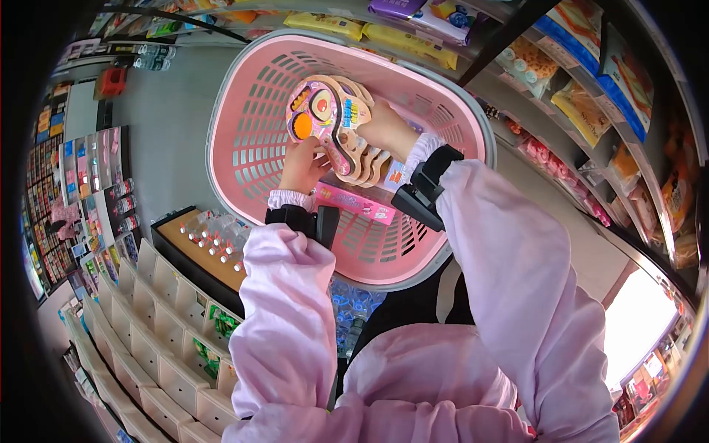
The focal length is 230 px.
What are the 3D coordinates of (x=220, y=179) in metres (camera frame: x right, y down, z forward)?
(-0.252, -0.065, 0.326)

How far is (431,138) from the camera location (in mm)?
215

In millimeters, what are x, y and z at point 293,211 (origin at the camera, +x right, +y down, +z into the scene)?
(-98, -7, 290)

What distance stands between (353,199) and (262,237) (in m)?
0.211

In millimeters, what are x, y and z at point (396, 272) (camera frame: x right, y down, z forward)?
(41, 81, 324)

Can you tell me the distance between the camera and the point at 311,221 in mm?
316

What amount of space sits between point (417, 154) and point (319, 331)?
20.5 centimetres

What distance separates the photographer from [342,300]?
3.328ft

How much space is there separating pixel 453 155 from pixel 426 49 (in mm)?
423

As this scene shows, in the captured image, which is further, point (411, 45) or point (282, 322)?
point (411, 45)

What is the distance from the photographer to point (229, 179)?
1.140 feet

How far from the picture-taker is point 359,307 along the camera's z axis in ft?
3.163

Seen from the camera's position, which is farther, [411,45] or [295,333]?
[411,45]

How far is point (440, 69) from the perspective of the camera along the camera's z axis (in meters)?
0.477

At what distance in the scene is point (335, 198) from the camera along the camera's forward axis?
1.433 feet

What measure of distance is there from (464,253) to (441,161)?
0.091 metres

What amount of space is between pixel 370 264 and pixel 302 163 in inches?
7.46

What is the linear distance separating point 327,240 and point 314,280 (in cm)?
8.9

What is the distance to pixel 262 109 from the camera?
364 millimetres

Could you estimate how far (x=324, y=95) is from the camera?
1.198 feet
